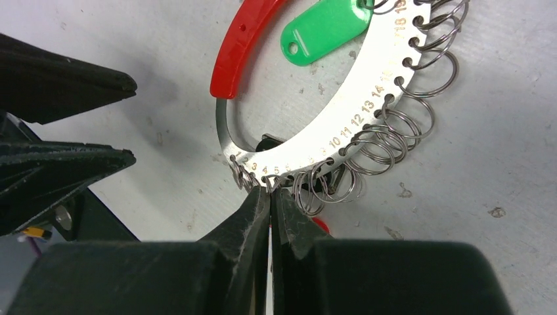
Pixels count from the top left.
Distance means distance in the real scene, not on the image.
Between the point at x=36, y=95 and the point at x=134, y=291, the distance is 17.6 centimeters.
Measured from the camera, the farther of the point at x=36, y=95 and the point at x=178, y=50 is the point at x=178, y=50.
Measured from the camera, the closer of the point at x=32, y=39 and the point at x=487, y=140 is the point at x=487, y=140.
